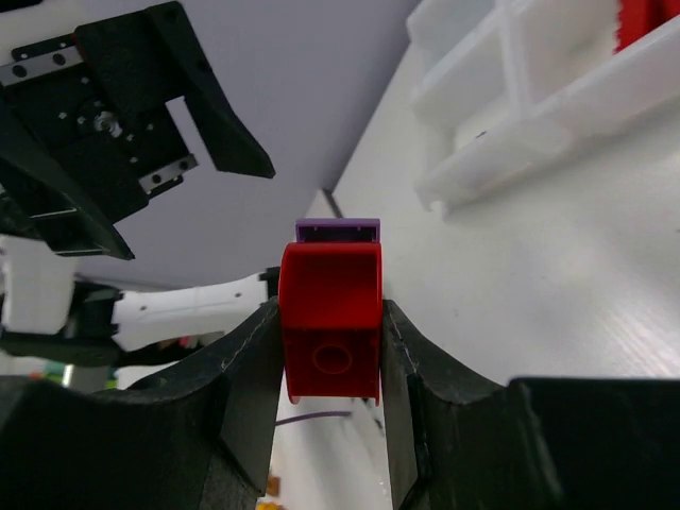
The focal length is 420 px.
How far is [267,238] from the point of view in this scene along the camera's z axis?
2.840 feet

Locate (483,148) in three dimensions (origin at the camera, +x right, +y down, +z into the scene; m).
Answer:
(0.122, -0.095, 0.375)

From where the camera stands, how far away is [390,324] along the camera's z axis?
11.4 centimetres

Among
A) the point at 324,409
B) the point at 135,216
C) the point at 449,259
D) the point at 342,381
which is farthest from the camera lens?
the point at 135,216

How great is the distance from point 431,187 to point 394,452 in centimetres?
38.3

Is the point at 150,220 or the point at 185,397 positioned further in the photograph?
the point at 150,220

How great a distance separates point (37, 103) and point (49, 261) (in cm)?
23.2

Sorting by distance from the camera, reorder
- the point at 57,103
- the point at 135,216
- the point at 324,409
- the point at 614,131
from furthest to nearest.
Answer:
the point at 135,216, the point at 324,409, the point at 614,131, the point at 57,103

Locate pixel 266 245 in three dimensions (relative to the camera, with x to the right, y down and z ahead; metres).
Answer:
(-0.173, -0.015, 0.877)

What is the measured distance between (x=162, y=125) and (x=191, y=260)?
24.53 inches

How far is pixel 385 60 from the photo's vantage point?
2.308ft

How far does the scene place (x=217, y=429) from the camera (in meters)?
0.070

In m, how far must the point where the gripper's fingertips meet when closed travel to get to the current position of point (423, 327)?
0.378

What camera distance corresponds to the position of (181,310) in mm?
512

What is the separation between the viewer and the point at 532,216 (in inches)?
15.91

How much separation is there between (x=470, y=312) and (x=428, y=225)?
0.135 m

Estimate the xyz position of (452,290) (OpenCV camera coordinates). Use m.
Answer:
(0.119, 0.043, 0.478)

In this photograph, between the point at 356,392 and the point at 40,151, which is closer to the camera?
the point at 356,392

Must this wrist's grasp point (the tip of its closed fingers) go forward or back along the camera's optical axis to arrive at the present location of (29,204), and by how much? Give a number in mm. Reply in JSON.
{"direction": "forward", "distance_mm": 66}

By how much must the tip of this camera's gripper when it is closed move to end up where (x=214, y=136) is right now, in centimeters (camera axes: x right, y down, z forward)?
(-7.4, -8.8, 9.7)

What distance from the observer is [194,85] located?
23.2 cm

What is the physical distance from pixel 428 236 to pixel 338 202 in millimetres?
270

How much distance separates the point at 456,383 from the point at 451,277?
0.421 m

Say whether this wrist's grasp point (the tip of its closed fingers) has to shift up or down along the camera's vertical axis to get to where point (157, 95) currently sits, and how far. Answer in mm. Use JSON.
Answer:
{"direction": "up", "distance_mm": 113}

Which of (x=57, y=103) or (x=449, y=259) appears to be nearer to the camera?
(x=57, y=103)

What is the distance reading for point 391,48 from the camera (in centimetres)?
69.5

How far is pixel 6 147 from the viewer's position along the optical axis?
189 mm
